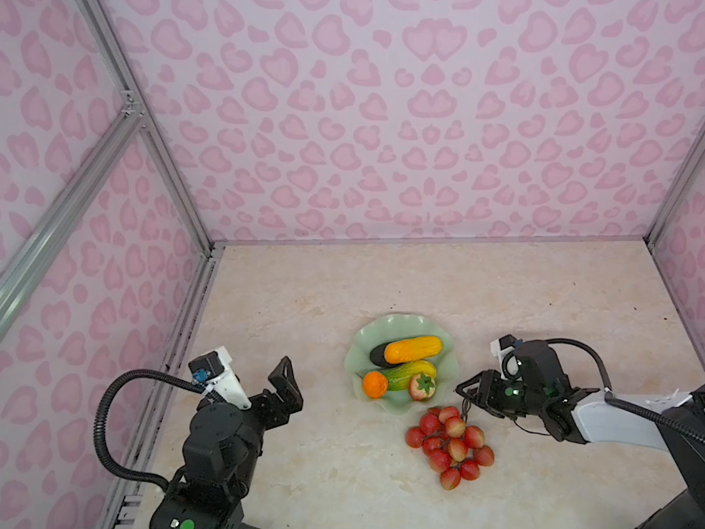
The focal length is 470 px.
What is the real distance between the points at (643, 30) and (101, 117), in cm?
102.5
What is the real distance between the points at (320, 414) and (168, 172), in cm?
65.0
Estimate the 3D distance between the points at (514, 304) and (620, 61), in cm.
54.8
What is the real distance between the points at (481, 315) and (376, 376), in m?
0.306
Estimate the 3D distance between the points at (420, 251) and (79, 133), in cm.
74.6
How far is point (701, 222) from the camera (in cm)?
108.8
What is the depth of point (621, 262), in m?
1.193
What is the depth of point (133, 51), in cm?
88.9
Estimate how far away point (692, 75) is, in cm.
93.9
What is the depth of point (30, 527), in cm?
70.4
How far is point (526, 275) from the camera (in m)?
1.159
